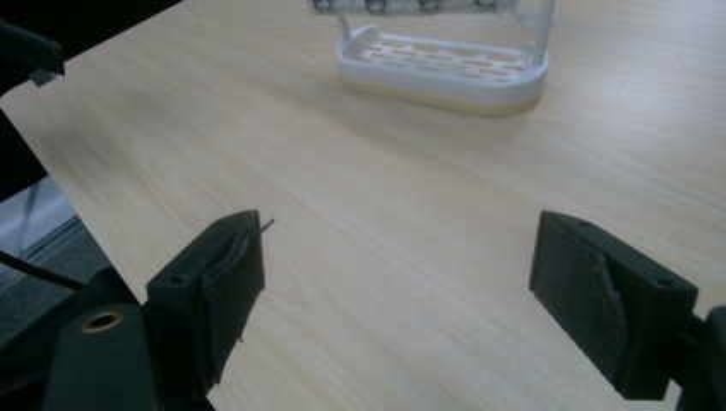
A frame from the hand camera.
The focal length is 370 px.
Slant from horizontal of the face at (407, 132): 0 degrees
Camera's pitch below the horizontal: 51 degrees
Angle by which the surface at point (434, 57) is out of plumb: 89 degrees
